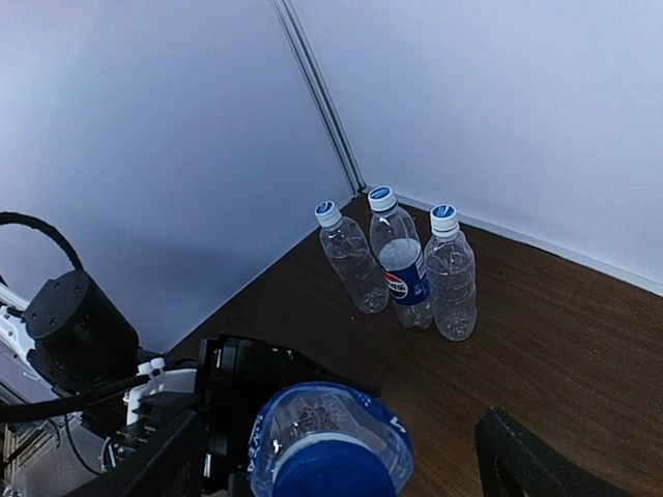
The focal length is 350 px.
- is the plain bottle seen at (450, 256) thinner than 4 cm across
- No
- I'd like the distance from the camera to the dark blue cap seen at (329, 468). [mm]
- 72 mm
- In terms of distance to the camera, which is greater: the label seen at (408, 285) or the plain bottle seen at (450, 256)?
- The label
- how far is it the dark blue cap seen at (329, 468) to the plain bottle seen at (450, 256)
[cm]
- 34.1 cm
